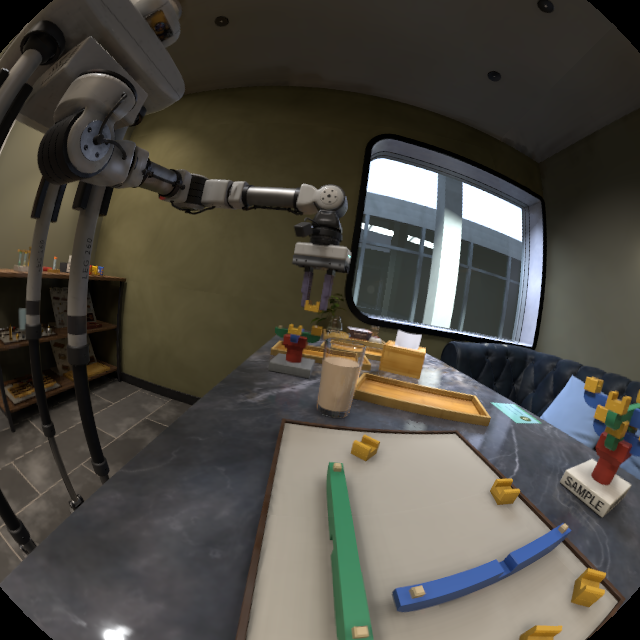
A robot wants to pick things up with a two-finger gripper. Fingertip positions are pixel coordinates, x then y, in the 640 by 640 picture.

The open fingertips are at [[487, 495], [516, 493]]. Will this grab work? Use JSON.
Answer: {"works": true}

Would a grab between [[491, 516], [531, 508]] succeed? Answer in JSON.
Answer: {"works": false, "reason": "misses"}

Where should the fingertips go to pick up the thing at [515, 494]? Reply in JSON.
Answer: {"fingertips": [[484, 500], [525, 498]]}

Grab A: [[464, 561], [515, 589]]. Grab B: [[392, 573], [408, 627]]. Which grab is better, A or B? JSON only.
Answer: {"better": "A", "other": "off_balance"}

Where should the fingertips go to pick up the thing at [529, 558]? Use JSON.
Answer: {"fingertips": [[487, 559], [506, 588]]}

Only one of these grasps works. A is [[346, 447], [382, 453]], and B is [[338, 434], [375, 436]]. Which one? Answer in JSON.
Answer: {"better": "A", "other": "misses"}

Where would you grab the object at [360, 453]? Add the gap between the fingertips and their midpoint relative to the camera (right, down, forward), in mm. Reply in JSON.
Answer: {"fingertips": [[351, 443], [379, 458]], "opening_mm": 48, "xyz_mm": [62, 181, 310]}

